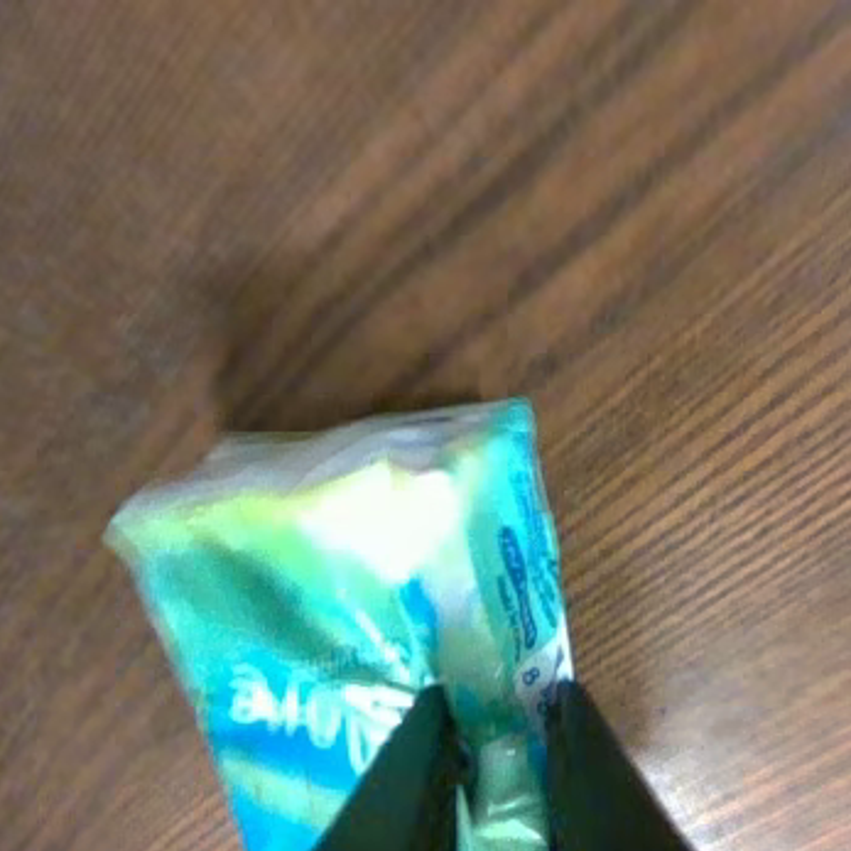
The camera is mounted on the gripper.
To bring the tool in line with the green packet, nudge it left.
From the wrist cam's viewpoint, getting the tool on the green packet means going up.
